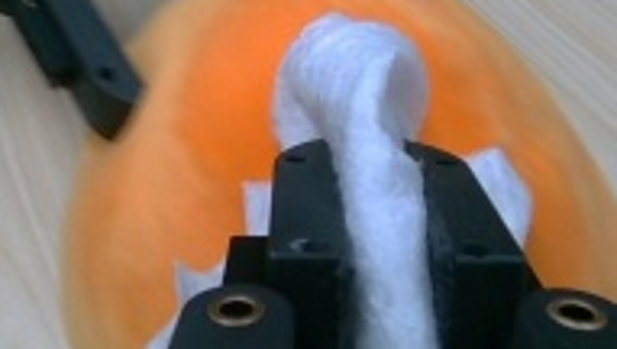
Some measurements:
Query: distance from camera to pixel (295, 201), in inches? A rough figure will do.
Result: ~3 inches
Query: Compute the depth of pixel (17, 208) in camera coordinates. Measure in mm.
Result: ~238 millimeters
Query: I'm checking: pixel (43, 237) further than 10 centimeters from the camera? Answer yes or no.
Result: Yes
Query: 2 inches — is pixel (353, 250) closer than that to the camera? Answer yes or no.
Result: No
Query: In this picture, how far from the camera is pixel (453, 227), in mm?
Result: ~80 millimeters
